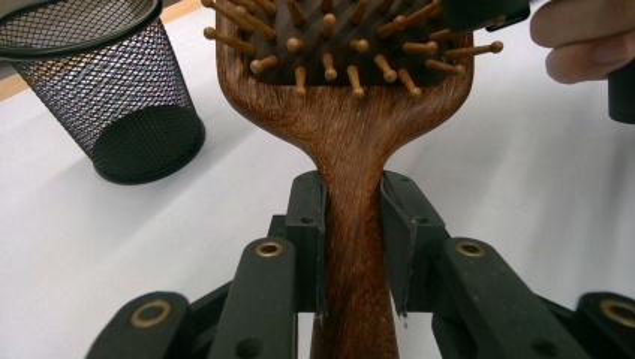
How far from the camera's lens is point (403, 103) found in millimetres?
91

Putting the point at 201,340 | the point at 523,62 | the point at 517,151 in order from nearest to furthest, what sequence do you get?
the point at 201,340, the point at 517,151, the point at 523,62

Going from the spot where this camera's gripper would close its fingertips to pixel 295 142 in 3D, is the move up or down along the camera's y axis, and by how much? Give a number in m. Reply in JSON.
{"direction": "up", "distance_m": 0.018}

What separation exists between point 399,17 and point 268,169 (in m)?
0.16

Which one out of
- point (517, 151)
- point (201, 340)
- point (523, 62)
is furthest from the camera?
point (523, 62)

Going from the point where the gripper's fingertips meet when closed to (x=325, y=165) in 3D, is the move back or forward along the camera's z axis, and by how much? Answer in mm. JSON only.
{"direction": "back", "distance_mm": 21}

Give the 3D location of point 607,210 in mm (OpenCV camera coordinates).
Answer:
(170, 18, 189)

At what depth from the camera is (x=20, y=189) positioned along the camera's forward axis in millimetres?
227

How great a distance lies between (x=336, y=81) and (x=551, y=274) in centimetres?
15.8

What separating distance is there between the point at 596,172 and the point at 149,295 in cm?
25.9

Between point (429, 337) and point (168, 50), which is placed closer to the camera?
point (429, 337)

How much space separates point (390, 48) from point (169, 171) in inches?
7.40

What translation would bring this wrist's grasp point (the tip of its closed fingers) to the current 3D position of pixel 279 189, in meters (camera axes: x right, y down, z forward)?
(-0.035, -0.001, 0.102)

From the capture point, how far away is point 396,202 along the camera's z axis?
8.5cm

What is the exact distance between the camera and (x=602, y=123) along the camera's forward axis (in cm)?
23.7

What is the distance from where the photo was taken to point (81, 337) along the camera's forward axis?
160mm

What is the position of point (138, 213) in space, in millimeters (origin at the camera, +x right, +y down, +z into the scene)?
(-116, 22, 208)

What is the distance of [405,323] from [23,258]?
22.0cm

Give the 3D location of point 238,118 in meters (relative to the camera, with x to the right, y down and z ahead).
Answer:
(-0.064, -0.050, 0.266)

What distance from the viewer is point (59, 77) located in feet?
0.54

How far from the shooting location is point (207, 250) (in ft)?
0.62

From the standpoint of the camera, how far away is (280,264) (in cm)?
6.4

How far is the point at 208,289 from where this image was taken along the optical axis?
0.566 feet

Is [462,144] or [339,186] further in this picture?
[462,144]

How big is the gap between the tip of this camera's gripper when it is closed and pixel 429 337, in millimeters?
88

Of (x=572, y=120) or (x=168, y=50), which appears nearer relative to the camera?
(x=168, y=50)

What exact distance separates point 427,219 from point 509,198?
0.16 metres
